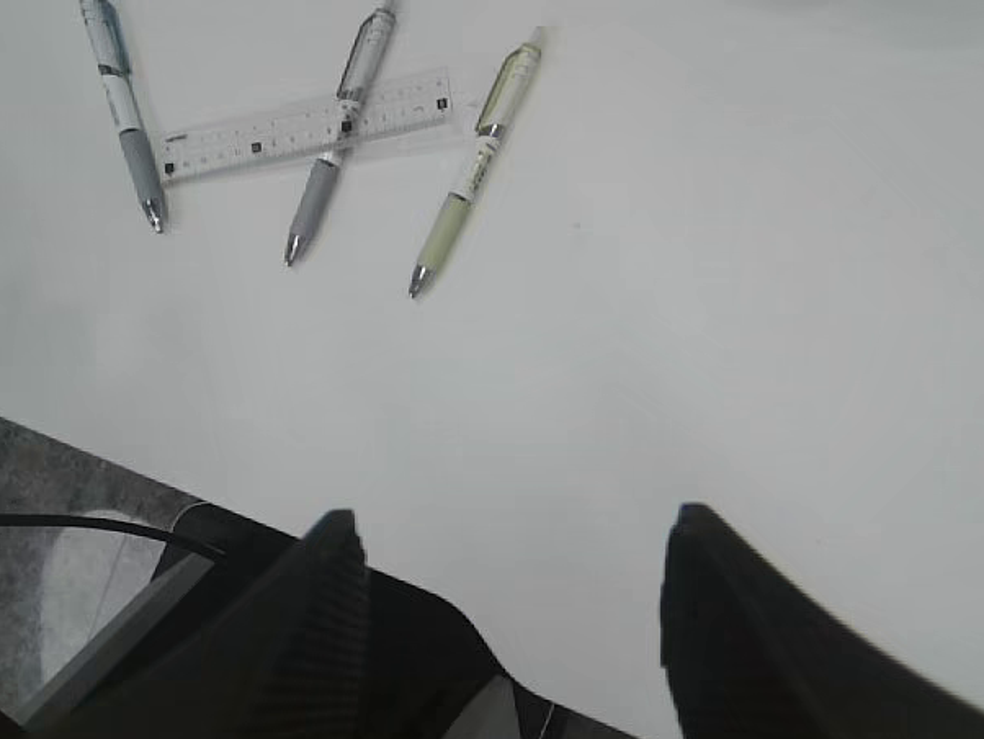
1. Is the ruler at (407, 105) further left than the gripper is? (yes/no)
Yes
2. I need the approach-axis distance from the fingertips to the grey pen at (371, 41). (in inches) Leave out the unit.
13.3
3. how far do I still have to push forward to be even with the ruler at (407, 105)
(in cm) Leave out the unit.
32.8
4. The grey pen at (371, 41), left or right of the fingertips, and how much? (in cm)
6.3 to the left
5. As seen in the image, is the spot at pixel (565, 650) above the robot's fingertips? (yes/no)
No
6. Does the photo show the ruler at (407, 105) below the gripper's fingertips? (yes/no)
No
